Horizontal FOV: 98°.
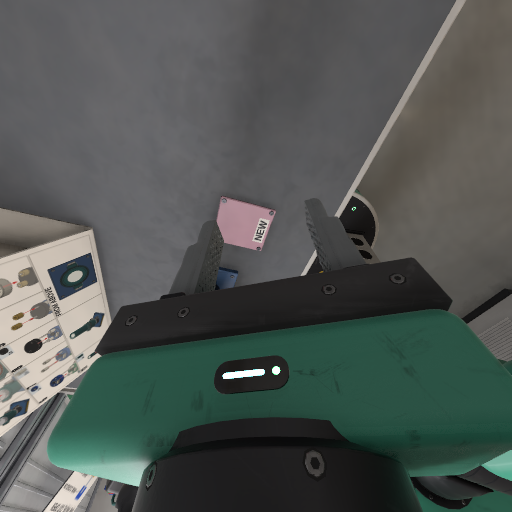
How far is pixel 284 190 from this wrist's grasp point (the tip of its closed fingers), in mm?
216

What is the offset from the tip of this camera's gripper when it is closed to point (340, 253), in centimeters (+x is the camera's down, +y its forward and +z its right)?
(2.4, -6.2, 3.4)

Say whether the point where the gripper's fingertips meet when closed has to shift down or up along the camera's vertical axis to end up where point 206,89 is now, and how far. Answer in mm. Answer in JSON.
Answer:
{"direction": "up", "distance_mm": 184}

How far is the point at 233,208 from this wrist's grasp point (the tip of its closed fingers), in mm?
220

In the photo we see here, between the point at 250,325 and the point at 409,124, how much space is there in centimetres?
137.8

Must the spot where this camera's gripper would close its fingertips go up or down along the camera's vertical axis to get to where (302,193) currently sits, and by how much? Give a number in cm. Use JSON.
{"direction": "up", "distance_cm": 7.7}

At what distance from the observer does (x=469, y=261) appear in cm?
156.6

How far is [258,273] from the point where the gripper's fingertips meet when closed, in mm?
316

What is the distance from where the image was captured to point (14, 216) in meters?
0.39

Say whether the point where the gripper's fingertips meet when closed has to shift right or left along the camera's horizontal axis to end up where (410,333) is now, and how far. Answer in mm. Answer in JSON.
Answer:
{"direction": "right", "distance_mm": 34}

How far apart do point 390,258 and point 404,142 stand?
768 millimetres

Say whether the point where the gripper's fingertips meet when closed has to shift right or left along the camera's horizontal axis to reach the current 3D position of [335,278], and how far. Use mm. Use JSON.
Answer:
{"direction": "right", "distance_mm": 22}

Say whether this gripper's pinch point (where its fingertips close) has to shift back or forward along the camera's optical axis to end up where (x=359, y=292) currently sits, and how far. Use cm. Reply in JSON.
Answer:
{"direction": "back", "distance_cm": 9.5}

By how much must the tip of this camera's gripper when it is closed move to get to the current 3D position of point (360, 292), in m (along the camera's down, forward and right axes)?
(0.036, -0.095, 0.028)

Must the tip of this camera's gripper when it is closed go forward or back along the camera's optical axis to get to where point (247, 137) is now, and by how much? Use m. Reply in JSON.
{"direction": "forward", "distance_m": 0.148}

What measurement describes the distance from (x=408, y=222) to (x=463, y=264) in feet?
2.10

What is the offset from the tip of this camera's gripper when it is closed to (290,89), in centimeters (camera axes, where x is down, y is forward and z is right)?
(-18.4, 11.4, 3.9)

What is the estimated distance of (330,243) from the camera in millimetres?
108

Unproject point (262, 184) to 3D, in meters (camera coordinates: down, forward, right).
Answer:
(-0.114, 0.352, 0.010)

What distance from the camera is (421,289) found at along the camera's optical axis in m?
0.06
